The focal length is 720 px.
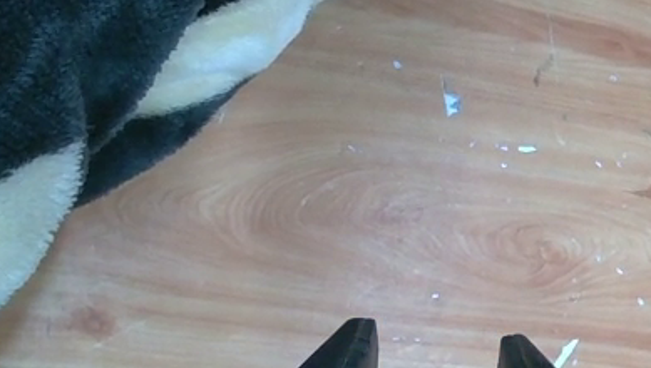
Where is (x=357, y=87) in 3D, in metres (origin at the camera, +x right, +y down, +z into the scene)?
(0.015, -0.040, 0.309)

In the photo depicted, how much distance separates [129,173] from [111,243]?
0.096 metres

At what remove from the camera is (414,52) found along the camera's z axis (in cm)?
31.2

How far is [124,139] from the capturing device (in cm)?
20.4

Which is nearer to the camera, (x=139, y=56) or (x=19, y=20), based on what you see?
(x=19, y=20)

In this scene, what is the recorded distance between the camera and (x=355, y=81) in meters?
0.309

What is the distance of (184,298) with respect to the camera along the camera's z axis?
1.000 ft

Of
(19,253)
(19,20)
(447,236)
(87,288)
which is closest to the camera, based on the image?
(19,20)

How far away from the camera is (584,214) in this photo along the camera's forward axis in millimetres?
331

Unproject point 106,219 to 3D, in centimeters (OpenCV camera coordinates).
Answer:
(-8.4, 1.5, 29.8)

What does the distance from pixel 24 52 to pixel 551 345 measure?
0.903 ft

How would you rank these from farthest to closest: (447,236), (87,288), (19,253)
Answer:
(447,236) → (87,288) → (19,253)

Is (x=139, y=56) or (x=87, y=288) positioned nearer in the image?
(x=139, y=56)

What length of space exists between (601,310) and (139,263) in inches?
8.39

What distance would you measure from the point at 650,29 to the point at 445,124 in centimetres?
11.1

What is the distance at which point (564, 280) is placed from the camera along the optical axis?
33.2 centimetres

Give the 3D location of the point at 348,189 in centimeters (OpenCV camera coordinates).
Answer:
(1.1, 0.3, 31.2)

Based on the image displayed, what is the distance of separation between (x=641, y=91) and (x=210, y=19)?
22.4cm

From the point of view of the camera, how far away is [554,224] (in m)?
0.328

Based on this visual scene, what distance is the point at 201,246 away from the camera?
0.304m

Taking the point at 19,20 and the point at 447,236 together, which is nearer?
the point at 19,20

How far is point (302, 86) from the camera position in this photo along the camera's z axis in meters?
0.306

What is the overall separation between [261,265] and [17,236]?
167 millimetres
